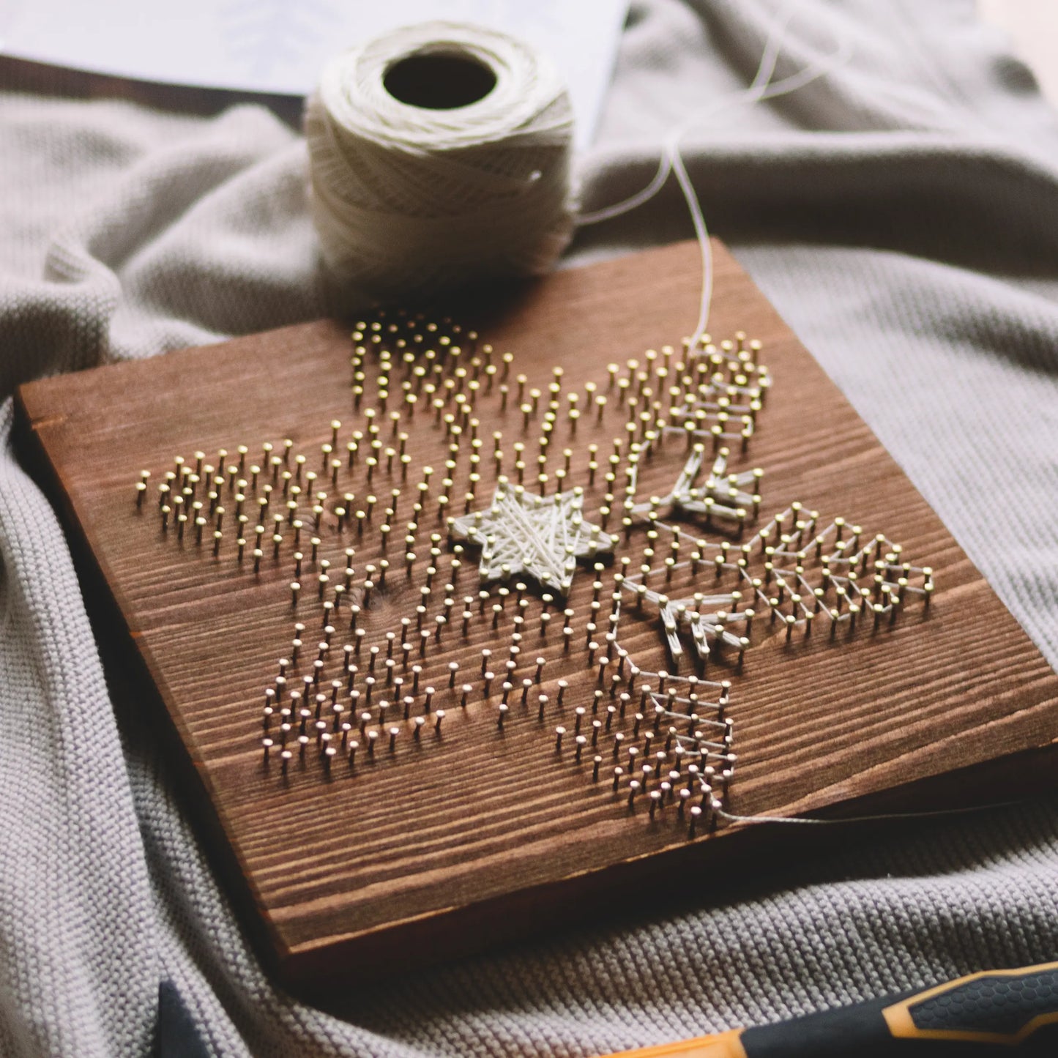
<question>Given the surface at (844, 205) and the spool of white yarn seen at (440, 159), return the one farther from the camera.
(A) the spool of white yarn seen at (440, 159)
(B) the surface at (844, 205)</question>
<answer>B</answer>
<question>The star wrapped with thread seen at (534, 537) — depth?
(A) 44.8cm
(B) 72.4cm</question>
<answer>A</answer>
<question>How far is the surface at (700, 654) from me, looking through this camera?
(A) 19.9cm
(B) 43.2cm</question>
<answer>B</answer>
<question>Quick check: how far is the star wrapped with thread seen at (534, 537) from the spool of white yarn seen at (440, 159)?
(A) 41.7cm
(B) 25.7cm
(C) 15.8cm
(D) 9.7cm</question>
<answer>D</answer>
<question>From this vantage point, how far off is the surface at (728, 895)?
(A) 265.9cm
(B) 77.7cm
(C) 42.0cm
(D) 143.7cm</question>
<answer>C</answer>
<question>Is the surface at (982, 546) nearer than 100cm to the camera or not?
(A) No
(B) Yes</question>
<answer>B</answer>
